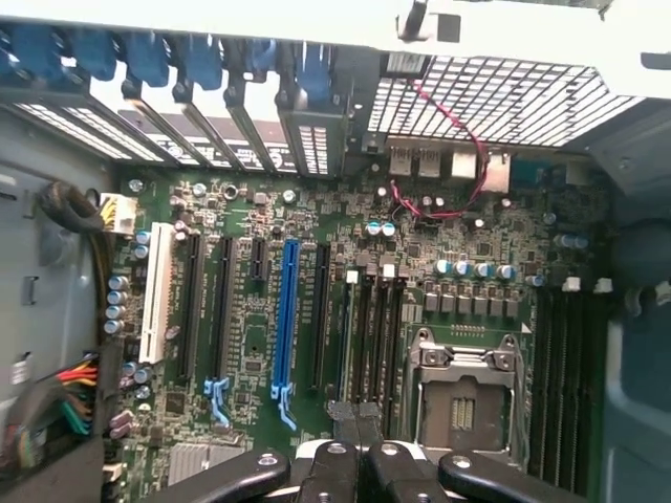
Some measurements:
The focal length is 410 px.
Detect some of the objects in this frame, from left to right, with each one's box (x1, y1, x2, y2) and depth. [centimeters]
1. multicolored cable bundle: [7, 428, 38, 468], 19.2 cm
2. multicolored cable bundle: [57, 360, 98, 435], 23.3 cm
3. green motherboard: [114, 160, 609, 502], 25.5 cm
4. red black wire: [391, 81, 490, 219], 23.4 cm

